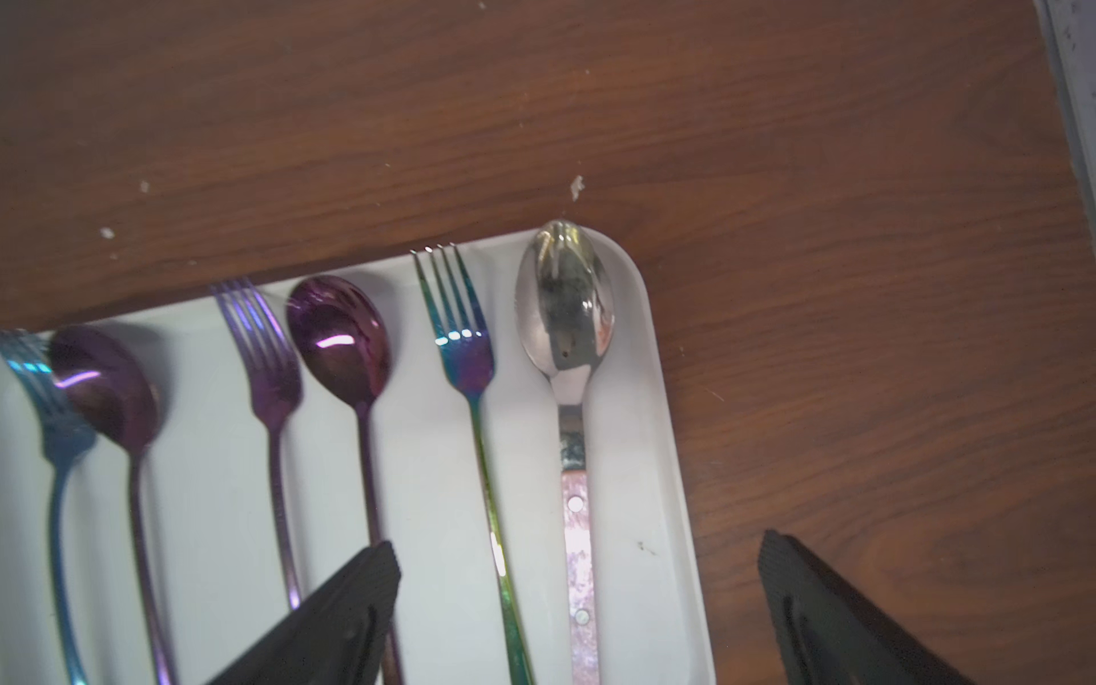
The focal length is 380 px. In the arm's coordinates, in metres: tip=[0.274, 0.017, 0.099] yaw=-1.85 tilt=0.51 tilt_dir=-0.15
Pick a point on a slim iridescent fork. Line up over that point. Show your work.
Slim iridescent fork: at (464, 357)
Where the gripper would land: (571, 471)
Offset right in the picture: about -0.048 m
Offset up in the picture: about 0.049 m
Picture right, in the arm's axes = (cos(yaw), sin(yaw)) = (cos(-1.85), sin(-1.85)) = (-0.276, -0.961)
Picture up, in the arm's axes = (-sin(yaw), cos(yaw)) = (0.961, -0.276)
Move = offset right * picture right + offset up * picture up = -0.048 * (-0.276, -0.961) + 0.049 * (0.961, -0.276) = (0.060, 0.033) m
Goal = tip + move = (0.274, 0.017) + (0.060, 0.033) = (0.334, 0.050) m
Distance to move = sqrt(0.060^2 + 0.033^2) = 0.068 m
Lined up already (within 0.02 m)? 0.068 >= 0.02, so no
